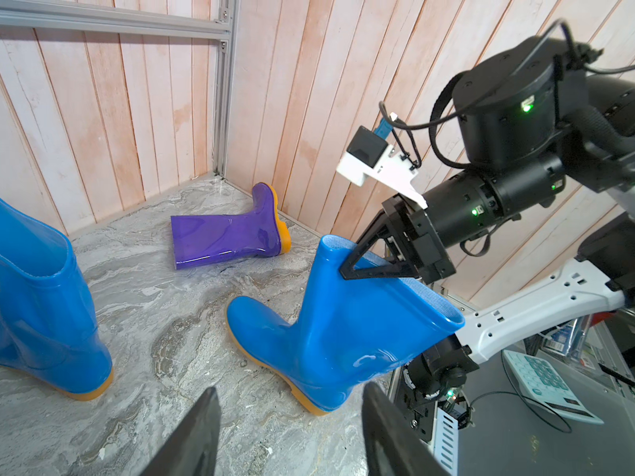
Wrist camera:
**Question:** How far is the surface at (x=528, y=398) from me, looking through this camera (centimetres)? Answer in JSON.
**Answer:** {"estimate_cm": 60}

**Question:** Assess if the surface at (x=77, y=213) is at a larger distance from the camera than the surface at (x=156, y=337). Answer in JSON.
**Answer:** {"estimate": true}

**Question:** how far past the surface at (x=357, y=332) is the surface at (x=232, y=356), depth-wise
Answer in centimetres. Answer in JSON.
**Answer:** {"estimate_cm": 13}

